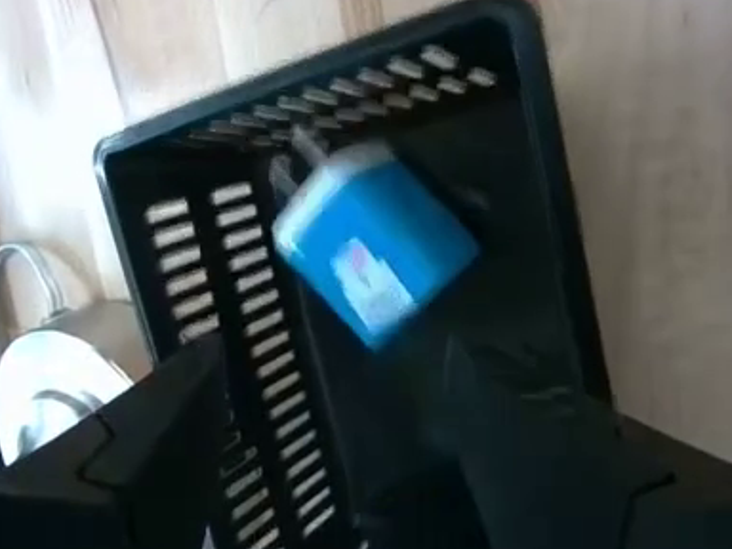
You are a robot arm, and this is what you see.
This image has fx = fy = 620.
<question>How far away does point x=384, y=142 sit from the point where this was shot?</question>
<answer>17.3cm</answer>
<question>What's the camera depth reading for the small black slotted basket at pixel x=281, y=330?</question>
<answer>19.3cm</answer>
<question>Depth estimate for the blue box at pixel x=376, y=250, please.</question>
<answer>14.5cm</answer>
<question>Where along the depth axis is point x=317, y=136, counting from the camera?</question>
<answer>16.8cm</answer>
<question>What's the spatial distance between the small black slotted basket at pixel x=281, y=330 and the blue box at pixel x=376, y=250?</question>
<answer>6.0cm</answer>
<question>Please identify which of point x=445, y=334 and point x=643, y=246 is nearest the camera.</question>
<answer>Point x=643, y=246</answer>
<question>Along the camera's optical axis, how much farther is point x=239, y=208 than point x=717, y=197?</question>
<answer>3.8cm</answer>
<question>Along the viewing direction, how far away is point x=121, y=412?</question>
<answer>7.2cm</answer>
